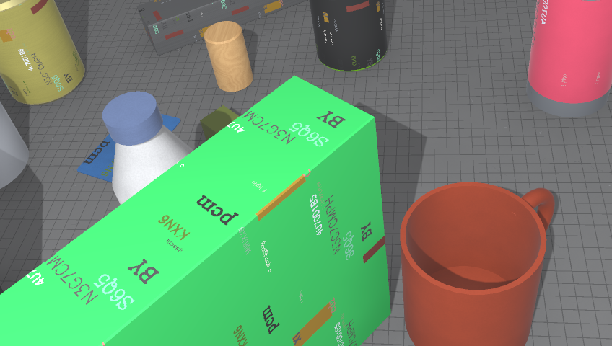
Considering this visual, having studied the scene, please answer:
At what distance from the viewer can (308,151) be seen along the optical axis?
0.322 metres

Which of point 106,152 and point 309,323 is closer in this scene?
point 309,323

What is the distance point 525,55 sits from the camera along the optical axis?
24.50 inches

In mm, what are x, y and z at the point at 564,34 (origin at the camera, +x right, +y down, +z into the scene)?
(189, -102, 511)

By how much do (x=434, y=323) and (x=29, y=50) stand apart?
1.429ft

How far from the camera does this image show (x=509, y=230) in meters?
0.425

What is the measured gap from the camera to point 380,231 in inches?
15.49

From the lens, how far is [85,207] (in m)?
0.565

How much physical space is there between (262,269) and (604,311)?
0.801 feet

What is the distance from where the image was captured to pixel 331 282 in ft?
1.242

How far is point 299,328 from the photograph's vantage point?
376 millimetres

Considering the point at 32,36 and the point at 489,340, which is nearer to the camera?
the point at 489,340

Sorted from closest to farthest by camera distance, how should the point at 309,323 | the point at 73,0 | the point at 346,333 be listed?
the point at 309,323
the point at 346,333
the point at 73,0

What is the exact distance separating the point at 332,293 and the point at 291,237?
0.070 m

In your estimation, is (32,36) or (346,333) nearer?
(346,333)

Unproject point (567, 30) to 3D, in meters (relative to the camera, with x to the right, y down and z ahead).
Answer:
(0.190, -0.104, 0.507)

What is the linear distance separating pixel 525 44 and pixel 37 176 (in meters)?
0.448

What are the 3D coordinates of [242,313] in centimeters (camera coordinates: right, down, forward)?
(-3.0, 6.6, 32.7)

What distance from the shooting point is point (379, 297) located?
0.434 meters

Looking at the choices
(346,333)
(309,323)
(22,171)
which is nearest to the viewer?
(309,323)

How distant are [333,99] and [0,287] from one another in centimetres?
31.6

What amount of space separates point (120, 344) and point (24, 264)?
0.295m

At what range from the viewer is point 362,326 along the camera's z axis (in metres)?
0.436
